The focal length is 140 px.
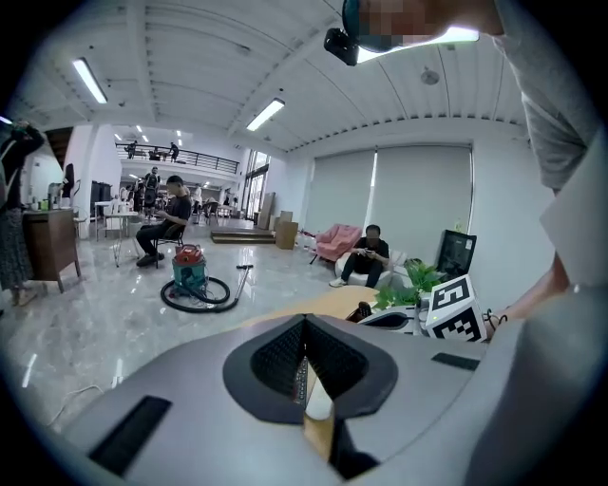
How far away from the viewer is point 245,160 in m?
5.11

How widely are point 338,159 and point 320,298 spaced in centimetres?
343.4

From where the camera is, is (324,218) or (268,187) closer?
(324,218)

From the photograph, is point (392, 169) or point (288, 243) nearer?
point (392, 169)

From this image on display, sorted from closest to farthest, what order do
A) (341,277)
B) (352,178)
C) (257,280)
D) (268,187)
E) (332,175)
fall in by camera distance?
1. (257,280)
2. (341,277)
3. (352,178)
4. (332,175)
5. (268,187)

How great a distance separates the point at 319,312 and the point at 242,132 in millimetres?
4332

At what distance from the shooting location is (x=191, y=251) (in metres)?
1.12

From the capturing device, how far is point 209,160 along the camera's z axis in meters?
4.71

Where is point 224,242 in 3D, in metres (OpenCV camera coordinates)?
(-1.840, -0.073, 3.166)

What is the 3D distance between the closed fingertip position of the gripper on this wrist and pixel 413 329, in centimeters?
17.1

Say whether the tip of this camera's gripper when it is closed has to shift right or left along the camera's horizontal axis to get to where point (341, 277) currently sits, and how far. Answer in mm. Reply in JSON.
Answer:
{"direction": "right", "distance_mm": 556}

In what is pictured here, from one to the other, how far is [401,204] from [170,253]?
4008mm

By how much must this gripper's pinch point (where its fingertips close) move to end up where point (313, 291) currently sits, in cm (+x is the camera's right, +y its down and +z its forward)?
(13.8, 52.3, 162.0)

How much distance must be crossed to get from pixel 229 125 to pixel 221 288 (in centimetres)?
369.6

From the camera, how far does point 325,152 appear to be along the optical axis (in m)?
3.17

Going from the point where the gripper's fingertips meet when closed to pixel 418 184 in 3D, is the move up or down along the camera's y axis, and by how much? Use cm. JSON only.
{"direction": "up", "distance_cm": 109.5}

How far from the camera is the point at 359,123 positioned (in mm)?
2200

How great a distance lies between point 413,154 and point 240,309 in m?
3.45

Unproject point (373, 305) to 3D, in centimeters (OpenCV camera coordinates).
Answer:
(38.6, 32.3, 69.6)

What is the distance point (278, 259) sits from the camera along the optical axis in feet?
9.00

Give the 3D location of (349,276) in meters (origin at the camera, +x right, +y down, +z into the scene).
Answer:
(0.666, 0.444, 1.961)

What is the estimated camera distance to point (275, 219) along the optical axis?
181.47 inches

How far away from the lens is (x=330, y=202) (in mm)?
3333

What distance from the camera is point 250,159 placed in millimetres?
5087

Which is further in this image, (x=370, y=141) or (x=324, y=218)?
(x=324, y=218)

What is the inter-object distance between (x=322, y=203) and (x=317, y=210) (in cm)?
22.0

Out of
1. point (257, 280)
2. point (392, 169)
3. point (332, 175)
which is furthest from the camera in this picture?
point (332, 175)
